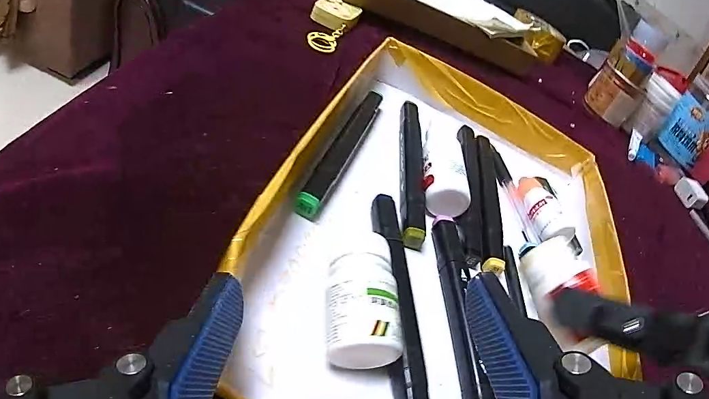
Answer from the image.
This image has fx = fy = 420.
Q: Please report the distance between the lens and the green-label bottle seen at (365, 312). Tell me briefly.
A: The green-label bottle seen at (365, 312) is at a depth of 16.4cm.
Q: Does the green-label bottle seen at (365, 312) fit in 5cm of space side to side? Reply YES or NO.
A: YES
